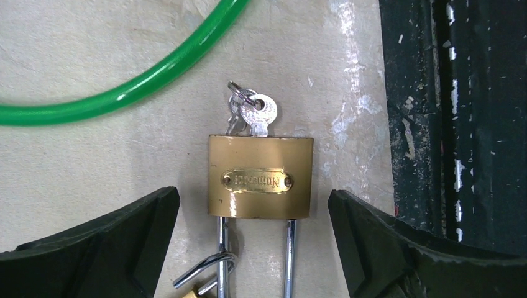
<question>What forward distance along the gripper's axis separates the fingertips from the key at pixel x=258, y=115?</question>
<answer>around 3.7 cm</answer>
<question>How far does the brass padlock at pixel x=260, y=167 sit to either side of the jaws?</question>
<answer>right 0.4 cm</answer>
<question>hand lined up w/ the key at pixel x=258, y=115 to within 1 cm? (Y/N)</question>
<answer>N</answer>
